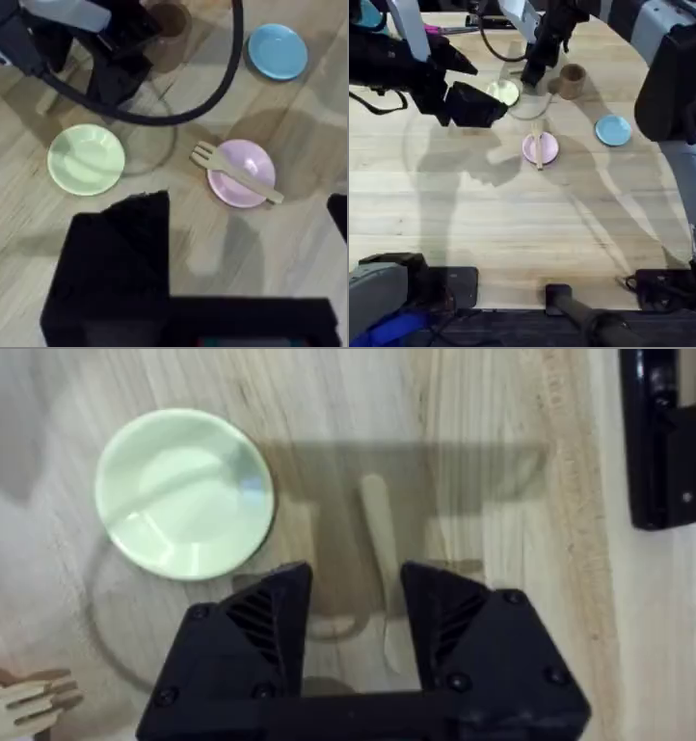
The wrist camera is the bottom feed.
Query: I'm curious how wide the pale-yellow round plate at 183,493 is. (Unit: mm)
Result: 81
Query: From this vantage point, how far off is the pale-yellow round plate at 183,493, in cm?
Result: 19.0
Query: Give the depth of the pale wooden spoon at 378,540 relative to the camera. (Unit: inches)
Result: 8.2
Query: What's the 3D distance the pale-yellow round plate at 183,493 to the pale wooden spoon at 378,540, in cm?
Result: 9.9
